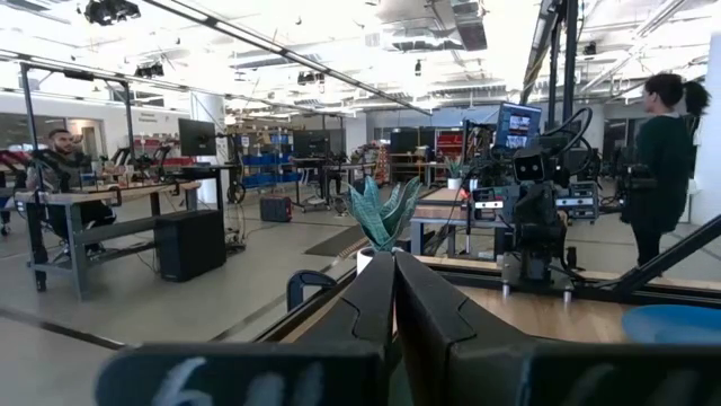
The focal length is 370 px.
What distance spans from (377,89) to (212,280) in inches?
128.09

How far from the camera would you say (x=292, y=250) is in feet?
13.238

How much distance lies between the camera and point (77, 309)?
2.689 meters

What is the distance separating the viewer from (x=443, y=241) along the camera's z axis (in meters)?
2.382

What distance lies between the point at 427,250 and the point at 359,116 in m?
3.563

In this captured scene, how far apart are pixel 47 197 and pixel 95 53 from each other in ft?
8.721

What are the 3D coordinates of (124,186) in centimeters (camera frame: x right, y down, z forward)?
(-202.0, -16.5, 306.2)

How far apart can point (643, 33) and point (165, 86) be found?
19.350 ft

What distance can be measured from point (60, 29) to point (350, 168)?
12.287 feet

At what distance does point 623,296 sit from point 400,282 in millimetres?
738

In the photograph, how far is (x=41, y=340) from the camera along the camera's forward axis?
7.465 ft

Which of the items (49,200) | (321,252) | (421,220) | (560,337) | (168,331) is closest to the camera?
(560,337)

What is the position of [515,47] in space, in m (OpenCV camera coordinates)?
(1.996, -2.072, 4.749)

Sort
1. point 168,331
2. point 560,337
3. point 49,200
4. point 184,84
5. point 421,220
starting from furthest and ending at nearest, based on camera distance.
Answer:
point 184,84 → point 49,200 → point 168,331 → point 421,220 → point 560,337

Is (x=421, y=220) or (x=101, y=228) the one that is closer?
(x=421, y=220)

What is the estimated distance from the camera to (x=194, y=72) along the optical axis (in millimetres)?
4971

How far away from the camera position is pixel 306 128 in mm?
5391

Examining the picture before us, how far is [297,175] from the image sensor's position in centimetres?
530.8

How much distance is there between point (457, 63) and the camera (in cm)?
484.1

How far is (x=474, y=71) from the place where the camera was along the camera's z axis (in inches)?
191.55

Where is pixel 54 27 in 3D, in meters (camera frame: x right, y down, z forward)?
(-3.485, -2.015, 4.082)

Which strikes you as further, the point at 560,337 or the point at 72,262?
the point at 72,262

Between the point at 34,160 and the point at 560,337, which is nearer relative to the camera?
the point at 560,337
